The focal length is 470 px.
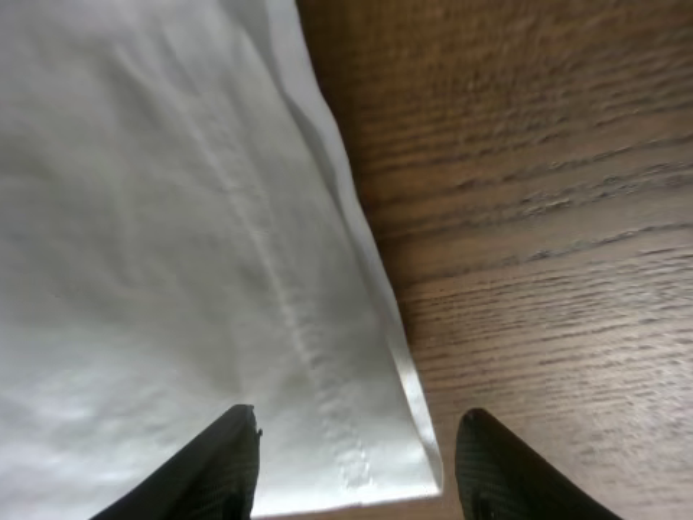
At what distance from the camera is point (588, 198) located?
0.325ft

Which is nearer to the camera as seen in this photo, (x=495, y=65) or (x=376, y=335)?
(x=495, y=65)

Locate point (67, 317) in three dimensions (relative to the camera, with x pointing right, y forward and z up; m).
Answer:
(-0.075, 0.127, -0.015)

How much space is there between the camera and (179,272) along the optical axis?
119 mm

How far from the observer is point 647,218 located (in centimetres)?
9.9

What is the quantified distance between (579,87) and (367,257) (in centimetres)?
5.6

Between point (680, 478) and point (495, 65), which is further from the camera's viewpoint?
point (680, 478)

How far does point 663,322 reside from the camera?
4.14 inches

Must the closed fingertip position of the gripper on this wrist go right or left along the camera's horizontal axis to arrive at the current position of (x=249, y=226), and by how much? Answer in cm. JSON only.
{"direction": "left", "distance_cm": 2.5}

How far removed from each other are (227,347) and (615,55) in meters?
0.111

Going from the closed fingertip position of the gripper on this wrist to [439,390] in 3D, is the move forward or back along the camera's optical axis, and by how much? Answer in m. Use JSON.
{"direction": "forward", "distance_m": 0.023}

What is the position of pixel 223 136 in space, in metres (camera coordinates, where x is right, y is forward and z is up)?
(-0.027, 0.105, 0.028)

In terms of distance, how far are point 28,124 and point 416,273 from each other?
0.098 m

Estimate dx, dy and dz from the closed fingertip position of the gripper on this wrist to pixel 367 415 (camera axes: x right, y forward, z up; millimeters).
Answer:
(4, 28, -6)

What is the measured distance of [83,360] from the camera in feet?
0.430

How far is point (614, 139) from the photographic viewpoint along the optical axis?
94 mm

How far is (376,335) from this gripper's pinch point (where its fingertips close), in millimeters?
27

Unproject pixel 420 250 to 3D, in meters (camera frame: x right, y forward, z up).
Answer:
(0.017, 0.107, 0.002)

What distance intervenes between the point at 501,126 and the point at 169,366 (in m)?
0.104

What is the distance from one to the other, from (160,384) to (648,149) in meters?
0.133

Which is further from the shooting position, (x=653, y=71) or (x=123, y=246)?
(x=123, y=246)

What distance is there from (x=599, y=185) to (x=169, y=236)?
9.9cm

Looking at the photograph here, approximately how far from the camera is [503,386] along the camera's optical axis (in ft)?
0.379

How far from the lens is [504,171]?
0.325ft

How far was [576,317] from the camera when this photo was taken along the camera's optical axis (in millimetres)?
107
